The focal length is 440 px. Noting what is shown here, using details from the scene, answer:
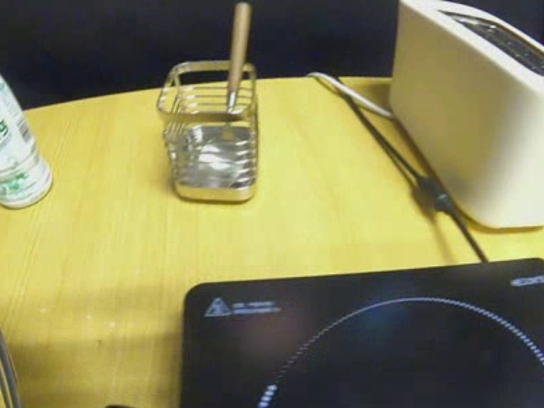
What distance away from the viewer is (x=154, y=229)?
0.37 m

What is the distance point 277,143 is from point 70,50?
39.1 centimetres

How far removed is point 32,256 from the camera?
1.094 ft

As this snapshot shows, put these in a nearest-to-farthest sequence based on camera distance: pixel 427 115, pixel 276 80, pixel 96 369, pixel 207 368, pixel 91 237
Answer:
pixel 207 368, pixel 96 369, pixel 91 237, pixel 427 115, pixel 276 80

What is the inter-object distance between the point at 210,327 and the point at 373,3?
0.68 m

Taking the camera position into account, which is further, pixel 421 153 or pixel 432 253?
pixel 421 153

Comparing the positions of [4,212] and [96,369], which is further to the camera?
[4,212]

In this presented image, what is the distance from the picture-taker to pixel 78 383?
0.821 feet

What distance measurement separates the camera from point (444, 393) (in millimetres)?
214

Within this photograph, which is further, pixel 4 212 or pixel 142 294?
pixel 4 212

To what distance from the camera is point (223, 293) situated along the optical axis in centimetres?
26.0

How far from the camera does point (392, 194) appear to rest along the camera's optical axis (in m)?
0.42

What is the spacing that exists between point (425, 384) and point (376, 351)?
39 mm

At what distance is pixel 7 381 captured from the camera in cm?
8.7

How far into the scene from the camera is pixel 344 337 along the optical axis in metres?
0.24

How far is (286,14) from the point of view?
0.65 meters

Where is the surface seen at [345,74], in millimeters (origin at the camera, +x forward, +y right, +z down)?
(740, 151, -260)

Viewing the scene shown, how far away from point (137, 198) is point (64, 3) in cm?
41.5

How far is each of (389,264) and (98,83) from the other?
0.55 metres

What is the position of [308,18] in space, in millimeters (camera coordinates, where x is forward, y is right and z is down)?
(660, 91, -346)

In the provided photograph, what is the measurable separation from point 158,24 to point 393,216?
0.48 meters

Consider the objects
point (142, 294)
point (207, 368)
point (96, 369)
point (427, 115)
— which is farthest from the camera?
point (427, 115)

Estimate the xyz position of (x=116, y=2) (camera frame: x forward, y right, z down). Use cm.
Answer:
(56.9, -19.9, -36.3)
